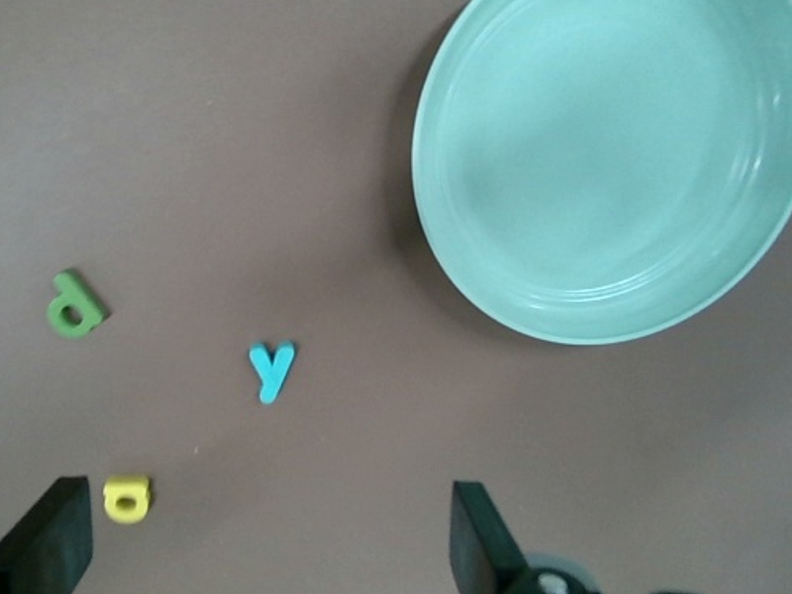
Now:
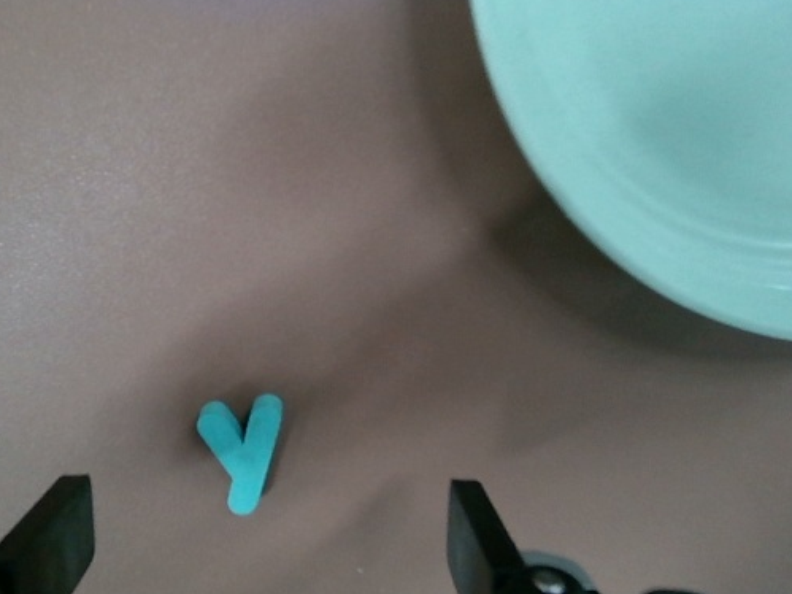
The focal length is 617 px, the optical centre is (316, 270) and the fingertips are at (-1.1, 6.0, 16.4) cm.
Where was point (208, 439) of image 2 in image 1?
[254, 362]
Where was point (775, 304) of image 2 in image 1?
[527, 317]
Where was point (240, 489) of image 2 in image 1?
[267, 390]
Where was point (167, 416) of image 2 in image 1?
[231, 347]
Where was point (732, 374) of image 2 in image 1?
[517, 350]
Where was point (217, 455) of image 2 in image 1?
[257, 371]
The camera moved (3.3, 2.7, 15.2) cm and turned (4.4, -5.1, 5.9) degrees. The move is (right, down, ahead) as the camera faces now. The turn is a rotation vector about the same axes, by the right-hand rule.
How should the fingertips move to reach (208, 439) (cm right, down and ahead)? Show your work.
Same point in image 1: (254, 362)
Lens distortion: small
With the camera's turn undone = (254, 362) rotated by (-4.4, 5.1, -5.9) degrees = (321, 414)
Parallax in x = 321 - 208 = 113 px
Pixels from centre = 321 - 316 = 5 px
Depth = (focal length × move right - pixels from centre × move ahead) / parallax = (617 × 3.3 - 5 × 15.2) / 113 = (2036.1 - 76) / 113 = 1960.1 / 113 = 17.3 cm
Right of the camera = (x - centre x) × depth / focal length = (208 - 316) × 17.3 / 617 = -3.0 cm
Down from the camera = (y - centre y) × depth / focal length = (439 - 270) × 17.3 / 617 = 4.7 cm
Offset = (right, down, depth) - fingertips = (-3.0, 4.7, 17.3) - (-1.1, 6.0, 16.4) = (-1.9, -1.3, 0.9) cm
Would the fingertips close on that exact spot? maybe
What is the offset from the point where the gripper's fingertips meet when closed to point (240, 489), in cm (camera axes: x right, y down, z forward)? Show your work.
Same point in image 1: (267, 390)
Lens distortion: small
With the camera's turn undone = (267, 390) rotated by (-4.4, 5.1, -5.9) degrees = (337, 441)
Parallax in x = 337 - 240 = 97 px
Pixels from centre = 337 - 316 = 21 px
Depth = (focal length × move right - pixels from centre × move ahead) / parallax = (617 × 3.3 - 21 × 15.2) / 97 = (2036.1 - 319.2) / 97 = 1716.9 / 97 = 17.7 cm
Right of the camera = (x - centre x) × depth / focal length = (240 - 316) × 17.7 / 617 = -2.2 cm
Down from the camera = (y - centre y) × depth / focal length = (489 - 270) × 17.7 / 617 = 6.3 cm
Offset = (right, down, depth) - fingertips = (-2.2, 6.3, 17.7) - (-1.1, 6.0, 16.4) = (-1.1, 0.3, 1.3) cm
Would the fingertips close on that exact spot? maybe
